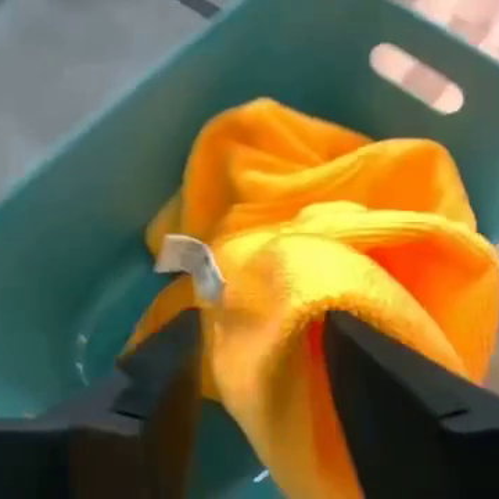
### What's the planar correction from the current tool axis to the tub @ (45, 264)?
Go 0.098 metres to the left and 0.023 metres down.

